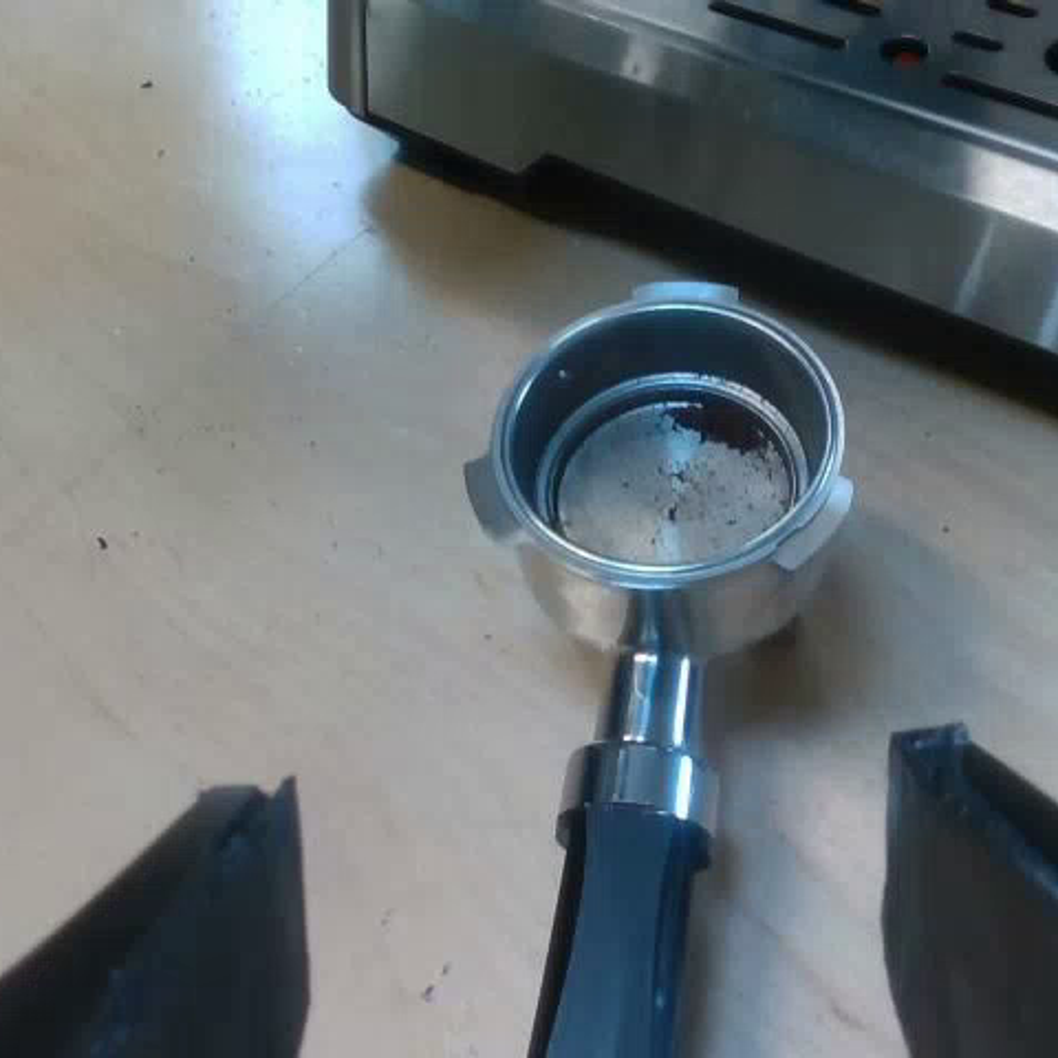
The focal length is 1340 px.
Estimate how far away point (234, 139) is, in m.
0.412
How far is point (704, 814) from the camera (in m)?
0.222
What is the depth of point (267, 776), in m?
0.270
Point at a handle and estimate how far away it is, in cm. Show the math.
Position in the image: (609, 990)
Endpoints: (553, 926), (684, 944)
Size in pixels = sqrt((684 - 553)^2 + (944 - 926)^2) = 132 px
Physical size: about 2.1 cm
Depth = focal length * physical size / size in pixels = 1340 * 2.1 / 132 = 21.3 cm
